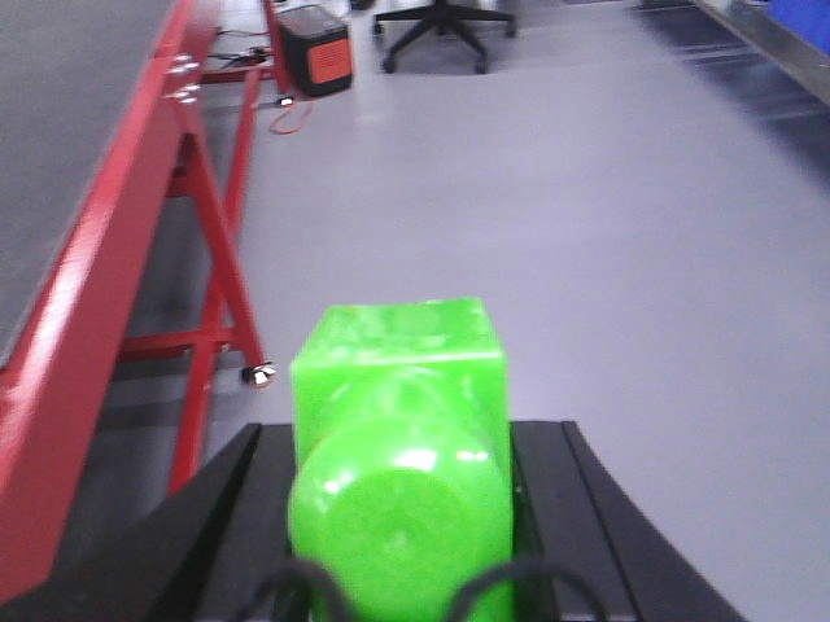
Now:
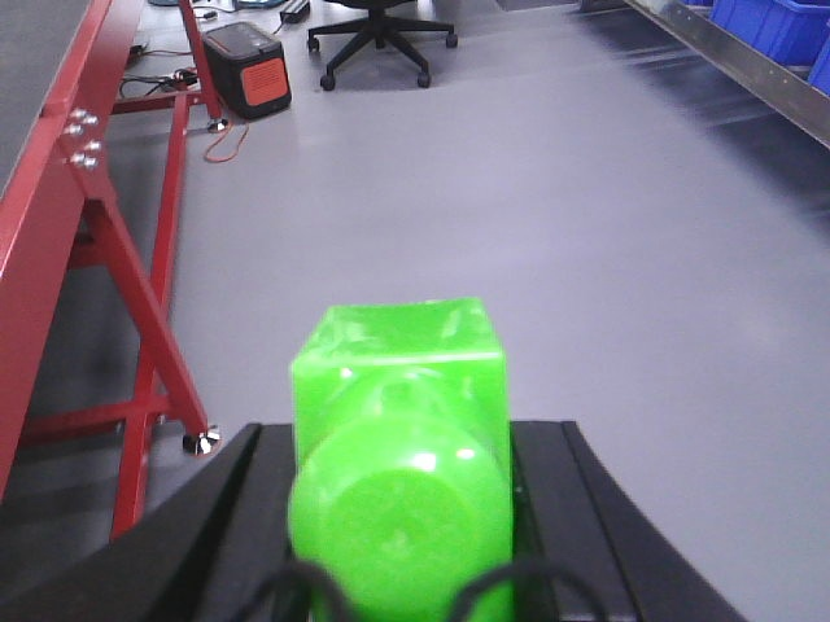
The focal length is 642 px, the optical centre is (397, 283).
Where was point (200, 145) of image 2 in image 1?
[267, 118]
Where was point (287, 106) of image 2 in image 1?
[349, 86]
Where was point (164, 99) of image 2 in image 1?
[237, 72]
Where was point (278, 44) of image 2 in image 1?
[345, 27]
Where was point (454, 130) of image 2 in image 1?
[508, 114]
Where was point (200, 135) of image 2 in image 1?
[268, 108]
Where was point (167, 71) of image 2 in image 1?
[240, 49]
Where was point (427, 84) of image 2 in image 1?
[484, 71]
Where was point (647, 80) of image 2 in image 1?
[702, 75]
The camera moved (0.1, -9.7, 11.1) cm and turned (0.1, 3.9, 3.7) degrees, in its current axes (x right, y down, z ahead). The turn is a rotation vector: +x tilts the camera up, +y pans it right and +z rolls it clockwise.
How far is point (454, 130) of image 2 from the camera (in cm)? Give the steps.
Match in image 1: (508, 114)
Lens distortion: small
With the camera's turn undone = (508, 114) rotated by (-0.1, -3.9, -3.7) degrees = (452, 111)
Parallax in y = 111 - 130 = -19 px
Pixels from centre = 111 - 283 = -172 px
Depth = (focal length · move down - pixels from centre · move ahead) / parallax = (642 · (-9.7) - (-172) · 11.1) / (-19) = (-6227.4 - (-1909.2)) / (-19) = -4318.2 / (-19) = 227.3 cm
